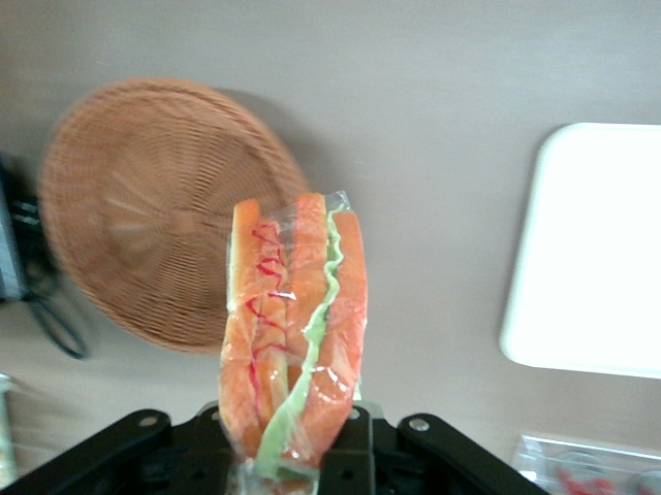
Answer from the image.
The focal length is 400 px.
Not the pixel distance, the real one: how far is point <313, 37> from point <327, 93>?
roughly 5.1 cm
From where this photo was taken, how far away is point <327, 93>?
roughly 39.2 cm
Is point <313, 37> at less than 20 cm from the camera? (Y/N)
N
